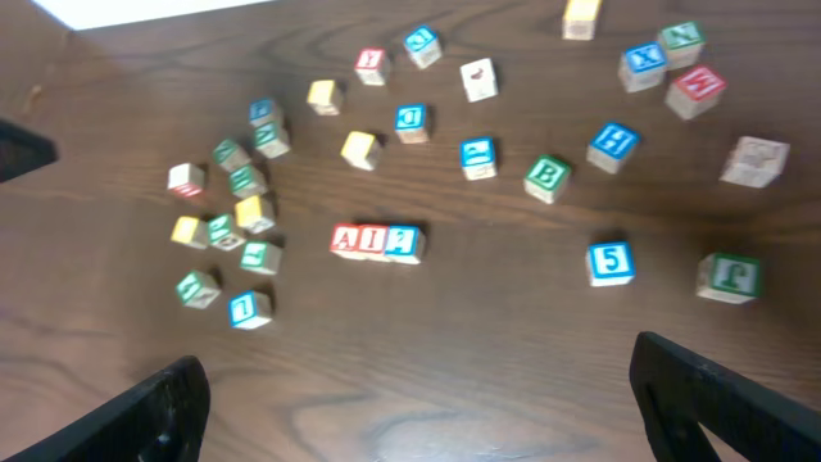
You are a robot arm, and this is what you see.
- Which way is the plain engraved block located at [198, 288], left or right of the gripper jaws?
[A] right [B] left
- B
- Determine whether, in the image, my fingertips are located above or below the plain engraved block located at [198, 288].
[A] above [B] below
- B
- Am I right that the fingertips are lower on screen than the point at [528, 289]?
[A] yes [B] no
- A
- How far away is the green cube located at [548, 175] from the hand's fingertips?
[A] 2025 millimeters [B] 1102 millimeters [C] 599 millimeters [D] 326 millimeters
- D
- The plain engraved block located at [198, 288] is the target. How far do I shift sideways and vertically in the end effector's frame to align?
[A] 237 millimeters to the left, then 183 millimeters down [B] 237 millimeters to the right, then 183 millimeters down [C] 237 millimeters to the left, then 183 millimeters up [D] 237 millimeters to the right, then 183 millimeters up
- A
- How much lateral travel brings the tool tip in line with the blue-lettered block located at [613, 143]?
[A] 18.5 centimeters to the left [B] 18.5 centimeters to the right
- B
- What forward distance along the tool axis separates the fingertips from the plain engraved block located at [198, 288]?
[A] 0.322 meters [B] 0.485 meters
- A
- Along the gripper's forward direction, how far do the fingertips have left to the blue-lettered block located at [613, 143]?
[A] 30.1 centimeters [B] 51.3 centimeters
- A
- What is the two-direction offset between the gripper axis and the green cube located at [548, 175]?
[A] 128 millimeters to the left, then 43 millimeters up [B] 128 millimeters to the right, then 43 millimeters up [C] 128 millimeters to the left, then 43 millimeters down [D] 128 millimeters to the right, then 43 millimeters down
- D
